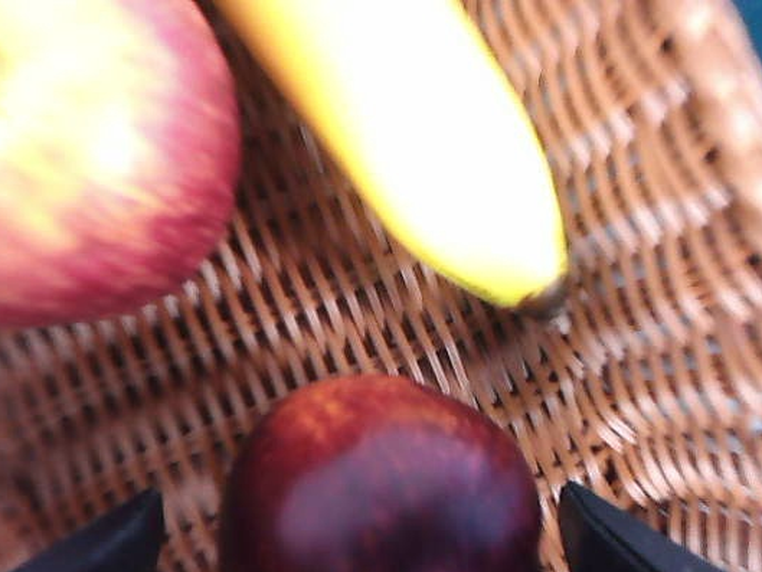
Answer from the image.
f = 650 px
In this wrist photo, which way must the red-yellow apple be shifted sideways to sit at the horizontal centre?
right
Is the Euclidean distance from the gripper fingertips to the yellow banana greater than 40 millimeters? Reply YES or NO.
YES
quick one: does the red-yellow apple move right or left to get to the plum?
right
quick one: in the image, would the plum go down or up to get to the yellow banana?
up
